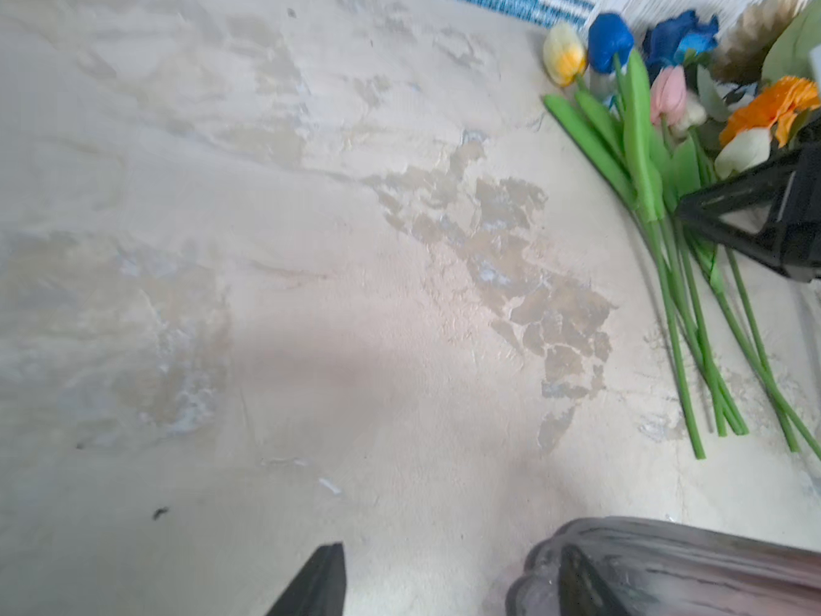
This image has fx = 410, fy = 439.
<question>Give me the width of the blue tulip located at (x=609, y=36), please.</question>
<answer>The real-world width of the blue tulip located at (x=609, y=36) is close to 0.03 m.</answer>
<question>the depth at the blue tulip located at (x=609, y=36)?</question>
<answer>Seen from the camera, the blue tulip located at (x=609, y=36) lies at a depth of 0.32 m.</answer>
